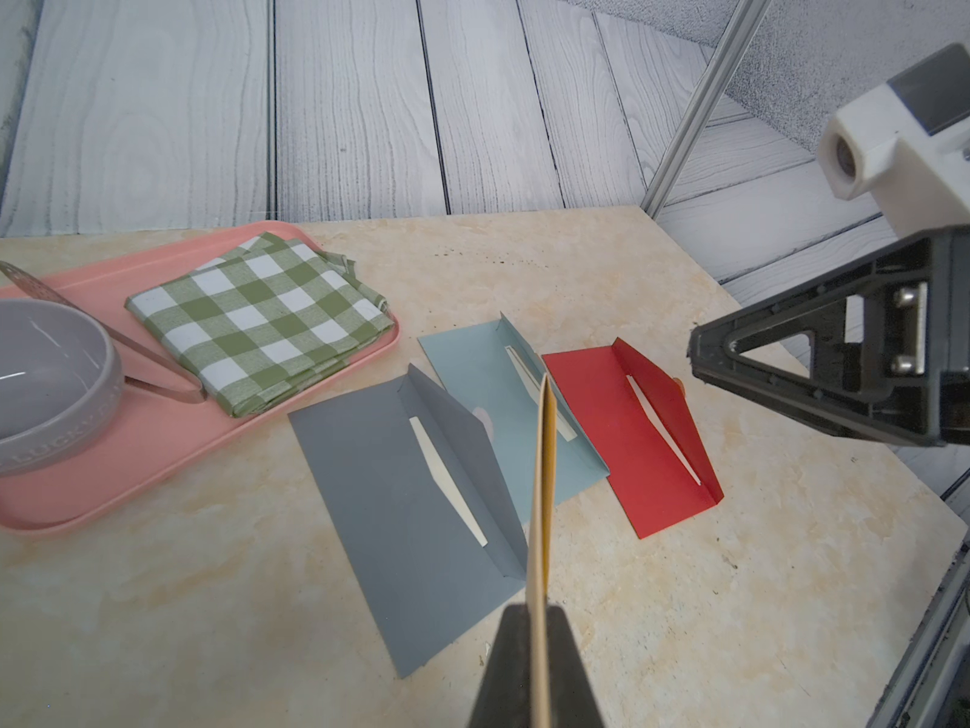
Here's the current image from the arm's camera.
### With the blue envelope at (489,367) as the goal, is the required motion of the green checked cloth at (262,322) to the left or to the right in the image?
right

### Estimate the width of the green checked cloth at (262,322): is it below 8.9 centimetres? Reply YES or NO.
NO.

